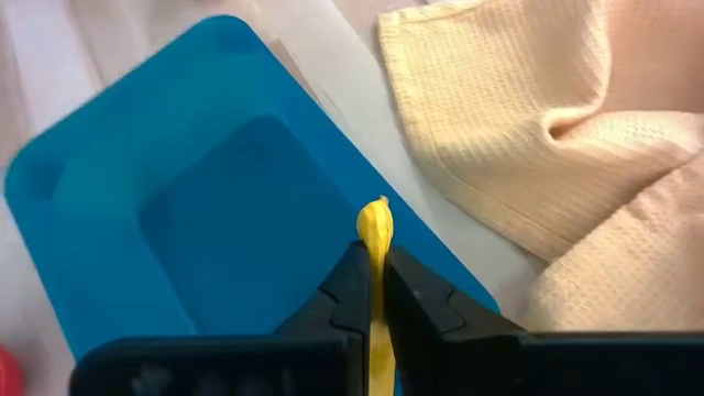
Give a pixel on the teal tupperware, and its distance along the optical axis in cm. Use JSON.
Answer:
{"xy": [176, 209], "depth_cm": 20.9}

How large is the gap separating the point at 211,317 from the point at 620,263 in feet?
0.635

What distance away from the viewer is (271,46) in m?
0.238

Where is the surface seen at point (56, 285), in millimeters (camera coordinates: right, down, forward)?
(-116, 35, 141)

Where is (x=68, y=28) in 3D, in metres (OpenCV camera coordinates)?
(-0.215, -0.130, 0.272)

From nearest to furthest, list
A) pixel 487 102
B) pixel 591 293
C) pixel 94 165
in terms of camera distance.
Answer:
pixel 591 293
pixel 94 165
pixel 487 102

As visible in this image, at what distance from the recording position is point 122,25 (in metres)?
0.265

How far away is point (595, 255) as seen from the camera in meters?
0.150

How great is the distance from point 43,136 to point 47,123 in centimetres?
12.3

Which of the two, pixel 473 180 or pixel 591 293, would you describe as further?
pixel 473 180

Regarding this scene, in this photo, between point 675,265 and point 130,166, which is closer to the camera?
point 675,265

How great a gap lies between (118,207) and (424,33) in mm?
205

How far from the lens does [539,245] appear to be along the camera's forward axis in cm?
17.1

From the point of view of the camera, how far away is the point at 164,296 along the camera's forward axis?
0.193 m

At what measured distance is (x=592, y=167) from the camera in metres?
0.160

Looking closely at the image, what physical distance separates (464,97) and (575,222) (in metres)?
0.088

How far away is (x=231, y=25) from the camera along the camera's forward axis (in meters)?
0.166

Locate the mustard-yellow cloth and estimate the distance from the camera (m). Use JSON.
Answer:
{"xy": [550, 143], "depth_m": 0.156}

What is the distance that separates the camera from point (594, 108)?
17.1 cm
